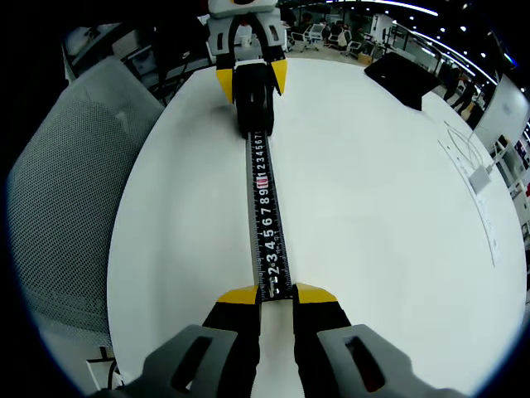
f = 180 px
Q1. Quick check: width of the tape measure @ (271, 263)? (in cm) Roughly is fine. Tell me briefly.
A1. Around 2 cm, I'd say.

